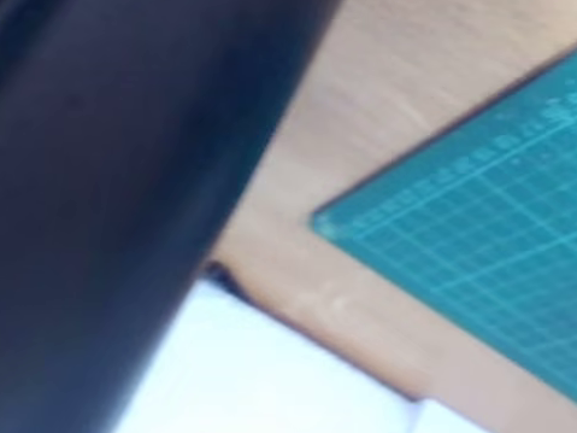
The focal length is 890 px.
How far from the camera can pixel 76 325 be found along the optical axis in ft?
0.570

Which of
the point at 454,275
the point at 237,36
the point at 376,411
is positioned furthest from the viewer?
the point at 376,411

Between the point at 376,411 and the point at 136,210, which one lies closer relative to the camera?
the point at 136,210

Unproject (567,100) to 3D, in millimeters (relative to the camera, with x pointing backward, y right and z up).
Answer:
(-358, 111, 46)

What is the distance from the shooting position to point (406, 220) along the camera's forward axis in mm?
470

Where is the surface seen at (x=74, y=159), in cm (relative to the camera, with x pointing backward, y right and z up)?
(-17.6, -4.1, 1.1)

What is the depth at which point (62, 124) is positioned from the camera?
17.5 cm

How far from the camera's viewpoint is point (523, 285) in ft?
1.572

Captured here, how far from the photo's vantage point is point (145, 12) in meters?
0.193

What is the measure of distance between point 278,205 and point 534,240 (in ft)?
0.489

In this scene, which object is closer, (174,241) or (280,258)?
(174,241)

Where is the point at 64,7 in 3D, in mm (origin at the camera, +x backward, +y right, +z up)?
(-178, -42, 39)

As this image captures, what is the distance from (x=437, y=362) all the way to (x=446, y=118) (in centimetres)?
25.2

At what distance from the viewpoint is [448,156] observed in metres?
0.414

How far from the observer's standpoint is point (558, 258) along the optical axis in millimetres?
447

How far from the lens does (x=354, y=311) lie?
0.589 m

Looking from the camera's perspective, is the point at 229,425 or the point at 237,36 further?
the point at 229,425

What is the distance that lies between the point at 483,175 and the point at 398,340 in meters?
0.211

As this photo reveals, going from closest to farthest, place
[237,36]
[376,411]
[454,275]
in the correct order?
[237,36], [454,275], [376,411]

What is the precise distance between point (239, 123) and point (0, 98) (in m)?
0.063

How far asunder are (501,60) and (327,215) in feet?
0.536

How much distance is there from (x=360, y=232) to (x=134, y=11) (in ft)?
1.052

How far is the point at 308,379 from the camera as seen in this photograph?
62.6 centimetres
